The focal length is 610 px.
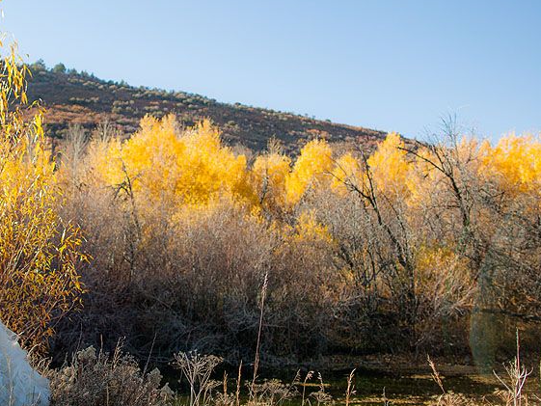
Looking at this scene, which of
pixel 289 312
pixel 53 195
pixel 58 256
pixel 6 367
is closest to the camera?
pixel 6 367

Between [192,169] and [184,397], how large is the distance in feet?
69.0

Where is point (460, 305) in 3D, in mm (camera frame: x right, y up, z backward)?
(5344, -2876, -17987)

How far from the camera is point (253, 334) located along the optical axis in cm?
1703

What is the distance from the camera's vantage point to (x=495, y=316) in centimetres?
1824

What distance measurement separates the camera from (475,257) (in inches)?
737

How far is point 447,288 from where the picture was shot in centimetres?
1791

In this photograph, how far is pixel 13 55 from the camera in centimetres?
753

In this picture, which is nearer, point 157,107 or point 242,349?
point 242,349

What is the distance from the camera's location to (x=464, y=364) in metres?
17.0

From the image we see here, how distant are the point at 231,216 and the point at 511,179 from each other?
1843cm

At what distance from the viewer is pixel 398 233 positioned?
18.6 m

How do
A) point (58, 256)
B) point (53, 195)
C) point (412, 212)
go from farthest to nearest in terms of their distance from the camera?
point (412, 212) > point (58, 256) > point (53, 195)

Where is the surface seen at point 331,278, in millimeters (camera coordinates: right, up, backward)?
(1755, -2190, -18293)

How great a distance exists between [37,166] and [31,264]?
138 cm

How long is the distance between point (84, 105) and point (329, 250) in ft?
153

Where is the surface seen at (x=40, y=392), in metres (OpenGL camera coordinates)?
(-1.98, -1.63, -5.24)

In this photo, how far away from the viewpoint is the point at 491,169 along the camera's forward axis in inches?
1159

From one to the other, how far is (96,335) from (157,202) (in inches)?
272

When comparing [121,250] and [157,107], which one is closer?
[121,250]

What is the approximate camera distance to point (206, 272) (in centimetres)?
1715

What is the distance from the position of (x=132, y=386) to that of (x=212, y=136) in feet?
106

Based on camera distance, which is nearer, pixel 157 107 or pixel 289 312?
pixel 289 312
